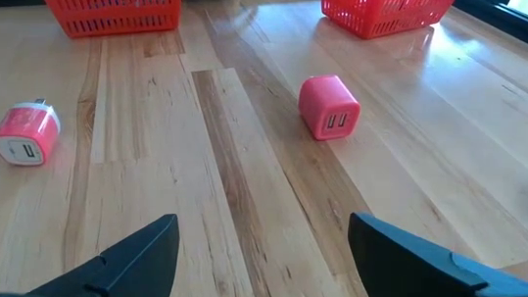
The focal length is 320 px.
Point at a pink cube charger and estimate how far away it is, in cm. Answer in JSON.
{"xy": [330, 106], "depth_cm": 22.6}
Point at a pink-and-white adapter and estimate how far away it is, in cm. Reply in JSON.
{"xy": [24, 134], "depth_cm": 20.3}
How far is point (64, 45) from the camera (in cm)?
34.7
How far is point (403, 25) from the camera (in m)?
0.383
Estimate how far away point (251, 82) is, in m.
0.304
